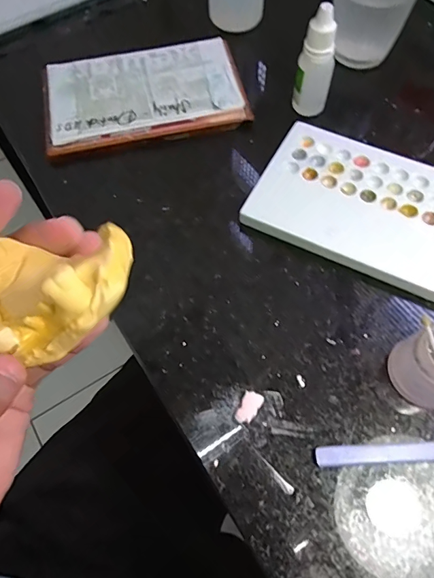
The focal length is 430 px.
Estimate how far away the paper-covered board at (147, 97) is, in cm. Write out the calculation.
Edges: (44, 113), (240, 78)
Physical span ≈ 15.4 cm
Span in the image = √((240 − 44)² + (113 − 78)²) = 199 px
Depth = focal length × physical span ÷ span in the image = 430 × 15.4 ÷ 199 = 33.3 cm
